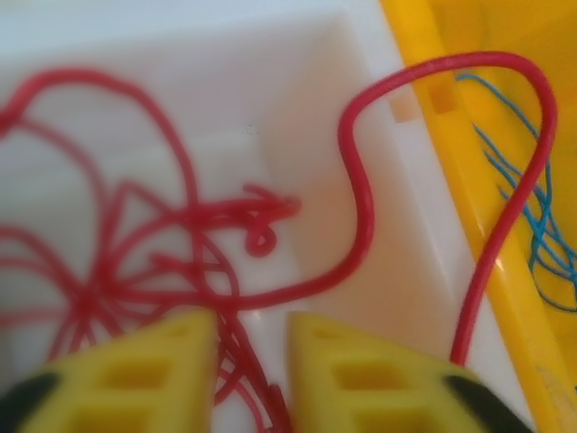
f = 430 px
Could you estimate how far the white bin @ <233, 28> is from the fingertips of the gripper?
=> The white bin @ <233, 28> lies roughly 0.065m from the fingertips.
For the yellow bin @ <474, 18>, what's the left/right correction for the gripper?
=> The side offset from the fingertips to the yellow bin @ <474, 18> works out to 0.062m right.
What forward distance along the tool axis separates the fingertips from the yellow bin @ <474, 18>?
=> The along-axis distance from the fingertips to the yellow bin @ <474, 18> works out to 0.057m.
